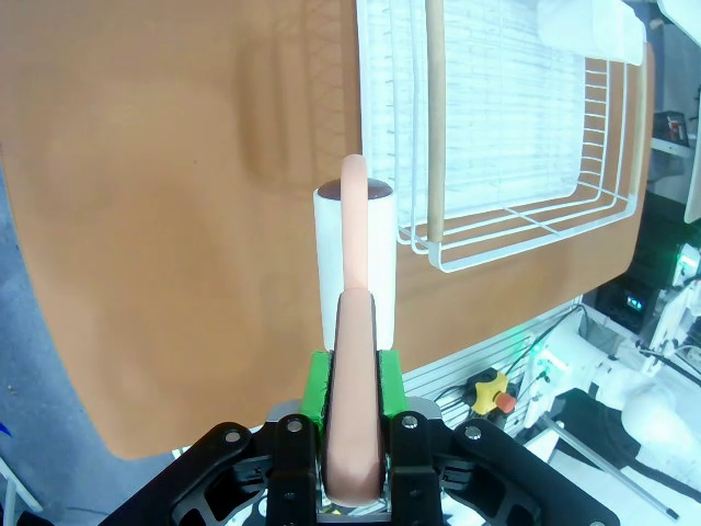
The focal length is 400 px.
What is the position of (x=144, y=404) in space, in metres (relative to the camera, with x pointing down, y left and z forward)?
(0.156, 0.236, 0.396)

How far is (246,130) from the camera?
1.143 feet

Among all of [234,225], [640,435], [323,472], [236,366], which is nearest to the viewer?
[323,472]

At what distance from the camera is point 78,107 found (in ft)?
0.88

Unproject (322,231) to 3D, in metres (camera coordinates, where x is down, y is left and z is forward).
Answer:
(-0.018, 0.013, 0.191)

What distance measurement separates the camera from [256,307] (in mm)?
422

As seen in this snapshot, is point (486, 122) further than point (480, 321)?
No

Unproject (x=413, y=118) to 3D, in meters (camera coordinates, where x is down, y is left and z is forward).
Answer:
(-0.166, -0.071, 0.414)

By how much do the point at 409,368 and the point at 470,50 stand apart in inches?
17.57

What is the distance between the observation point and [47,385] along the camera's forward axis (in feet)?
3.44

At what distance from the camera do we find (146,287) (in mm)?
354

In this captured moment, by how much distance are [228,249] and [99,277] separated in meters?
0.13

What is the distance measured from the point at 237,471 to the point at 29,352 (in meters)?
1.38

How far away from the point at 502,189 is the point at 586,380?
0.59 m

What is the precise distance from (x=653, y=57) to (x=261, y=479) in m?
1.09

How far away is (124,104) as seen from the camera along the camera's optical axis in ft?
0.94

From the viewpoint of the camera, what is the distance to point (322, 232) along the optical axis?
0.19m

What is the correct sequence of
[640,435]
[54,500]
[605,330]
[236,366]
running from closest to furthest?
[236,366] < [640,435] < [54,500] < [605,330]

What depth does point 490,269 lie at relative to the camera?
1.897ft

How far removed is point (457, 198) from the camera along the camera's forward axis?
0.50 metres

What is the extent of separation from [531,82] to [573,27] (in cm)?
10.8

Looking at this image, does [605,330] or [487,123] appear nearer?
[487,123]
